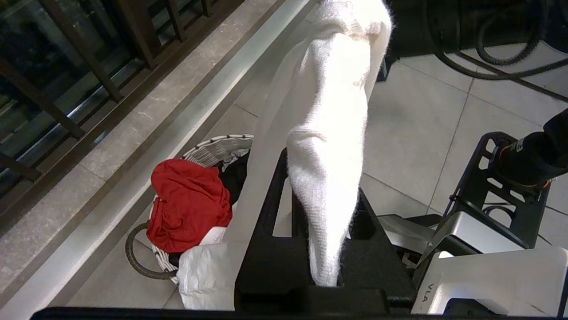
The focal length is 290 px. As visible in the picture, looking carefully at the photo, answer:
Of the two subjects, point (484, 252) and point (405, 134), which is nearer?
point (484, 252)

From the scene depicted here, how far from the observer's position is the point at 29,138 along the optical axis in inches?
24.74

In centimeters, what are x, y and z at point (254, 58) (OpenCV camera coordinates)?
(-11.9, -41.9, 116.0)

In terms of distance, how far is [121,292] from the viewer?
2.777 ft

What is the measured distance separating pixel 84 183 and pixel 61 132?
0.134 metres

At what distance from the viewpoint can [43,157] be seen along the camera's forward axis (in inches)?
25.99

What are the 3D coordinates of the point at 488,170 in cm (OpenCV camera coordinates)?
(40.6, 1.4, 57.1)

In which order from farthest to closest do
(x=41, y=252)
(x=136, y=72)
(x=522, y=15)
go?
(x=136, y=72) > (x=41, y=252) > (x=522, y=15)

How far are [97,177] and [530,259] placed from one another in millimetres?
834

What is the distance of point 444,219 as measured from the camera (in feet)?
1.788

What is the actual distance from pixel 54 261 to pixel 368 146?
103.4cm

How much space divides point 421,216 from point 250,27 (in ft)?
2.596

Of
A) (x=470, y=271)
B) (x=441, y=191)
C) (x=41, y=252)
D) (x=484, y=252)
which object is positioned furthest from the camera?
(x=441, y=191)

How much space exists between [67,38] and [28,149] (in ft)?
0.897

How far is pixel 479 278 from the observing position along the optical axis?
1.229ft

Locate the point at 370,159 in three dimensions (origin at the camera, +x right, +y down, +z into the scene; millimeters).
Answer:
(327, -15, 1096)

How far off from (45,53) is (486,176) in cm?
94.3

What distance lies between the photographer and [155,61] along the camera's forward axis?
803 millimetres

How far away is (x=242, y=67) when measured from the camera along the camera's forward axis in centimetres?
110.2

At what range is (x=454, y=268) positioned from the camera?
43.5cm

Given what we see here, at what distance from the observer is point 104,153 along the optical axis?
734 millimetres

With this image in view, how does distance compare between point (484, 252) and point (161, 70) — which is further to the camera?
point (161, 70)

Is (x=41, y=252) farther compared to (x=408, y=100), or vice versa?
(x=408, y=100)
